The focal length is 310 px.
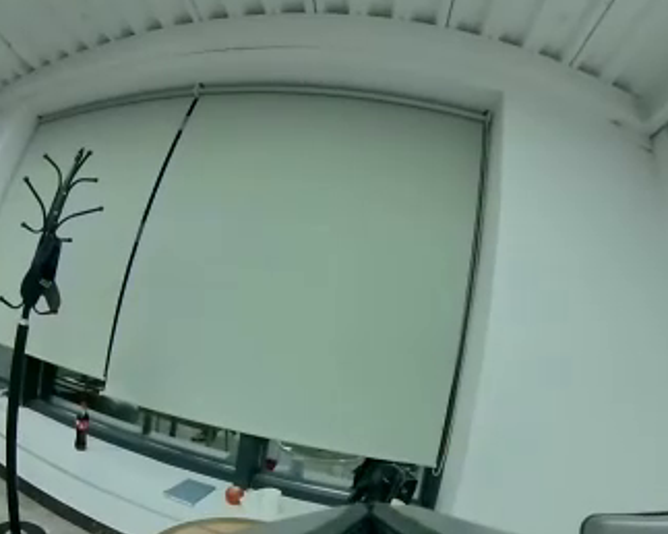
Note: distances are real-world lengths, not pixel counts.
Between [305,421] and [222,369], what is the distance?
0.455 metres

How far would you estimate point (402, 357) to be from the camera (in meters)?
1.327

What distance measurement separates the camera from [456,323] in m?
1.359

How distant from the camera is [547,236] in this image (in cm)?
122.6

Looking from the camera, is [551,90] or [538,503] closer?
[538,503]

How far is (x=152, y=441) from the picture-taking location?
4.836 feet

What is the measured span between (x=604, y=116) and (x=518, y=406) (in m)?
1.774

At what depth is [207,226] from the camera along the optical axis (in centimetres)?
160.9

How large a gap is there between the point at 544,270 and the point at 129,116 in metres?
2.617

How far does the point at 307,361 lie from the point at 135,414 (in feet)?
4.620

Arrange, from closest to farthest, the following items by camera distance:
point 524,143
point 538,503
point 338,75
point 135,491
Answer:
1. point 538,503
2. point 135,491
3. point 524,143
4. point 338,75

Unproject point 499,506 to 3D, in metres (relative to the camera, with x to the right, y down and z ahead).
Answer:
(0.636, 0.891, 0.856)

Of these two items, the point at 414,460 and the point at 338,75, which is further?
the point at 338,75

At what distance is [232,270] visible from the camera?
1.518 m

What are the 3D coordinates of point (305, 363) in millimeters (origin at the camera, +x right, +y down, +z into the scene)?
(-135, 423, 1347)

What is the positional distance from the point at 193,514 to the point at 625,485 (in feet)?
6.265

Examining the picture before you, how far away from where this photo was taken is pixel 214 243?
61.98 inches

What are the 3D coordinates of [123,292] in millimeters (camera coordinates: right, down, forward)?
(-1123, 85, 1545)

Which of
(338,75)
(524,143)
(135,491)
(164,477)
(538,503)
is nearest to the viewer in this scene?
(538,503)

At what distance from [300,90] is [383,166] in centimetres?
71.9

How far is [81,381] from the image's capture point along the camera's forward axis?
1600mm

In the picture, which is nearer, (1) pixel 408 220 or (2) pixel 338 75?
(1) pixel 408 220

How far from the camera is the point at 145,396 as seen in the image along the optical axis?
135.1 cm
